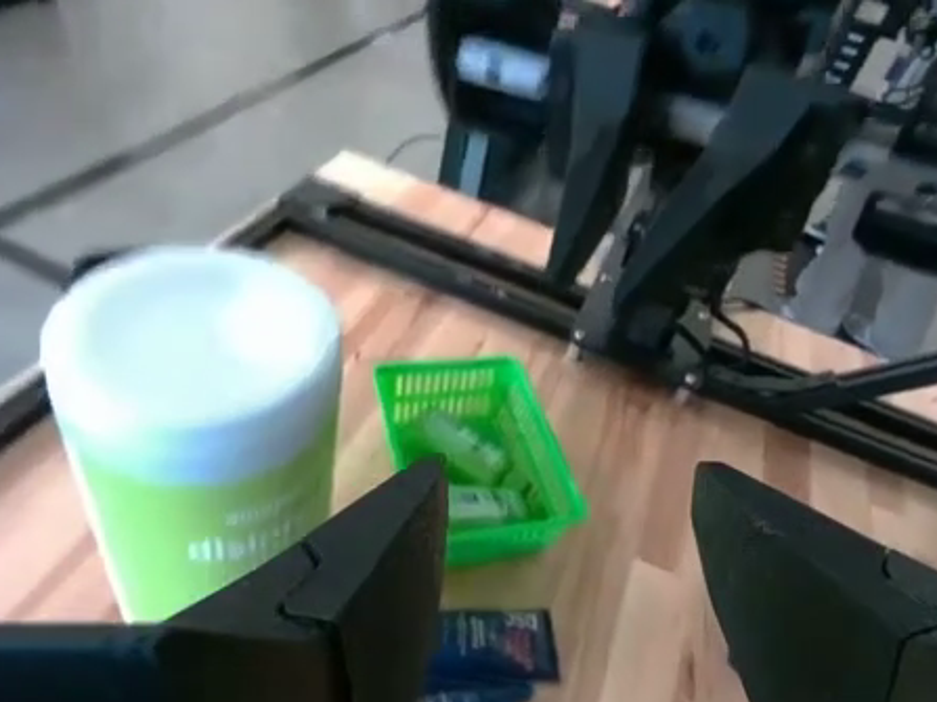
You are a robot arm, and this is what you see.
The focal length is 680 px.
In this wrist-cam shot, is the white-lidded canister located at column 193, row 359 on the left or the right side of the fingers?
Left
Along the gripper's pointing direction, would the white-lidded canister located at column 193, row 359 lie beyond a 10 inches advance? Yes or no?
No
